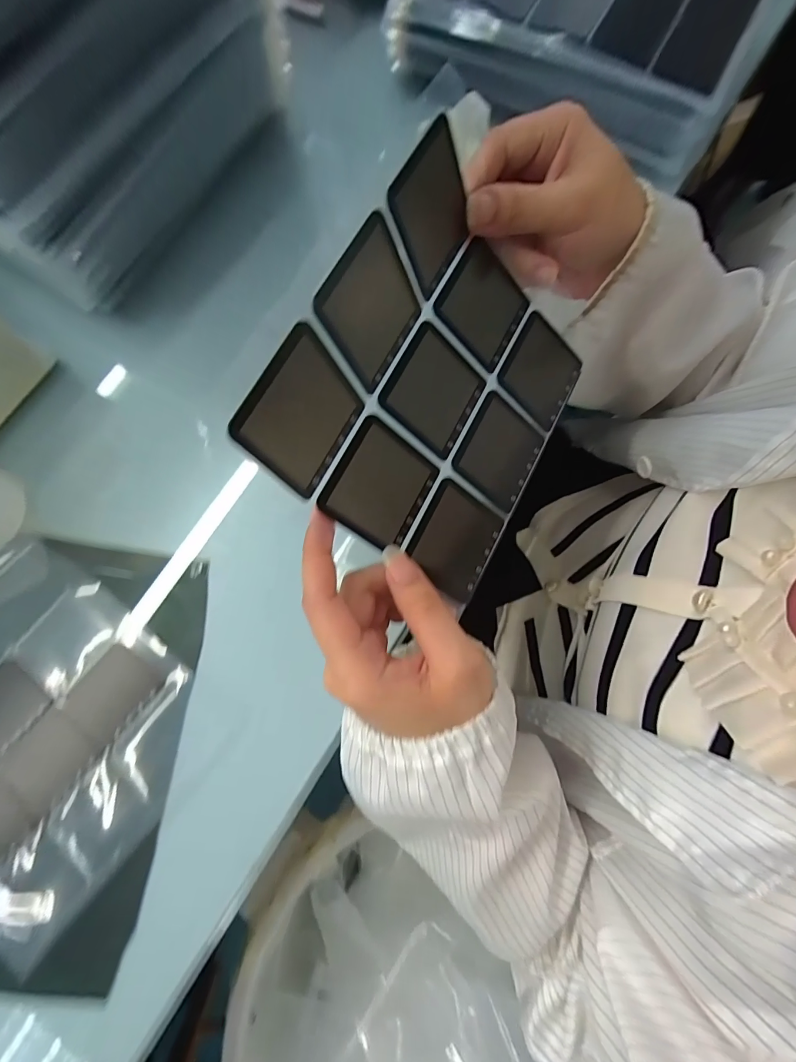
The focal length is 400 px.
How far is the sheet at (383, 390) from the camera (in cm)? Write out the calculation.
Opposite edges: (445, 112), (229, 434)
Physical size ≈ 19.9 cm
Apparent size = √((445 - 229)² + (434 - 112)²) = 388 px
Distance = focal length · physical size / apparent size = 400 · 19.9 / 388 = 20.5 cm
